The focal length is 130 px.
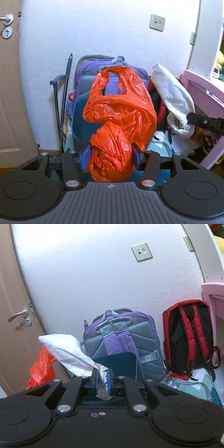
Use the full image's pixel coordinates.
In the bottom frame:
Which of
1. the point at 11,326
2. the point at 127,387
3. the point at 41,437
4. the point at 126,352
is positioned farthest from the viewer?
the point at 11,326

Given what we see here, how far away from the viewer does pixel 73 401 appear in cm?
6.0

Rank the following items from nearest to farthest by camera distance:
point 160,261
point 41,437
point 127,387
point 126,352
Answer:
point 41,437, point 127,387, point 126,352, point 160,261

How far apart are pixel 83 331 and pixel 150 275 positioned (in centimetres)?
49.6

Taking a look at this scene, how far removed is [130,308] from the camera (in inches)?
25.86

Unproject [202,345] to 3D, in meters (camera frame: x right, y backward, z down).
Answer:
(0.445, -0.514, 0.040)

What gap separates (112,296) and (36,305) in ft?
1.712

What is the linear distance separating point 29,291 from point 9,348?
44.1 centimetres

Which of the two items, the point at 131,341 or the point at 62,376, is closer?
the point at 131,341

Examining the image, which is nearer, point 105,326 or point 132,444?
point 132,444

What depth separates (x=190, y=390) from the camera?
1.606 feet

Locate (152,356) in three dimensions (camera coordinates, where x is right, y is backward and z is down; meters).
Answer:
(0.173, -0.525, 0.084)

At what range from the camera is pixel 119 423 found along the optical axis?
0.046 metres

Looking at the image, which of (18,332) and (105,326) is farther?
(18,332)

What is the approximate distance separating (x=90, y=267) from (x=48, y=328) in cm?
48.5

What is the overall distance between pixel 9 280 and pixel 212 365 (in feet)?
4.289

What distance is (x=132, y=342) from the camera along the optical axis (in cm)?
47.6

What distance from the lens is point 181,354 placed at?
22.20 inches

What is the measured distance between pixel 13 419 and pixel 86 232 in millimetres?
789

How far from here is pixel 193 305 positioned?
51.9 centimetres

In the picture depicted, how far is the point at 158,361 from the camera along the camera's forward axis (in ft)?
1.775

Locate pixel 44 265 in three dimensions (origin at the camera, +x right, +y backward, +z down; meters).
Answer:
(-0.412, -0.630, -0.448)

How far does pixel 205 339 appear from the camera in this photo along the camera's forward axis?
509 millimetres
